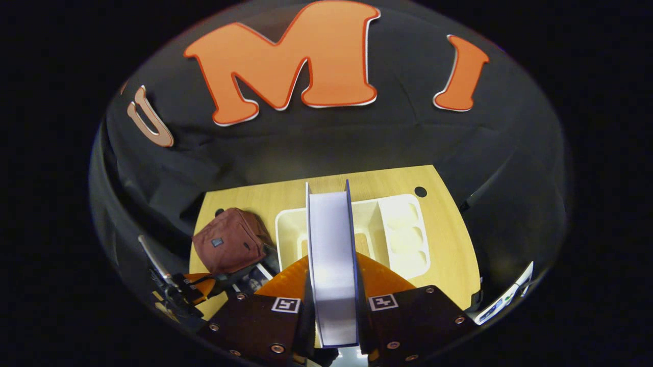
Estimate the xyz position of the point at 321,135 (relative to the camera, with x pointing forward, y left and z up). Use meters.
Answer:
(0.392, 0.016, 0.148)

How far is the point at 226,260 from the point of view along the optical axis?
390 millimetres

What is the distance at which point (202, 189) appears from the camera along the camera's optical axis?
585 mm

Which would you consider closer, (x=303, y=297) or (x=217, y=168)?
(x=303, y=297)

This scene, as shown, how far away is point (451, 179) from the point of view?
25.18 inches

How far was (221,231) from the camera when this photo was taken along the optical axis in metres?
0.44

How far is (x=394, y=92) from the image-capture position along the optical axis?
0.28 metres

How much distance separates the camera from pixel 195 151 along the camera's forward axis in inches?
15.35

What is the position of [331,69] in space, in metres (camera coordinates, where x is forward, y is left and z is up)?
(0.223, -0.008, 0.243)

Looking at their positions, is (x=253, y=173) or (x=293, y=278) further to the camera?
(x=253, y=173)

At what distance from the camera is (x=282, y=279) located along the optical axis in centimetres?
9.2

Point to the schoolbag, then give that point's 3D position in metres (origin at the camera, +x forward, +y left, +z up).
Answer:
[229,244], at (0.417, 0.306, -0.203)

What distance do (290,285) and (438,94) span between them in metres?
0.46

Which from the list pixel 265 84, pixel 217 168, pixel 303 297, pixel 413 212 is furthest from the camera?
pixel 217 168

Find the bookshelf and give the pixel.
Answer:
(403, 234)

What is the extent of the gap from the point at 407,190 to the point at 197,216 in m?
0.97

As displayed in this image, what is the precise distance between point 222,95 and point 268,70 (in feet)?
0.37

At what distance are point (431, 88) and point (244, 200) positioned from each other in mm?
756

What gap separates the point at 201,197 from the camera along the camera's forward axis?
62.1 cm
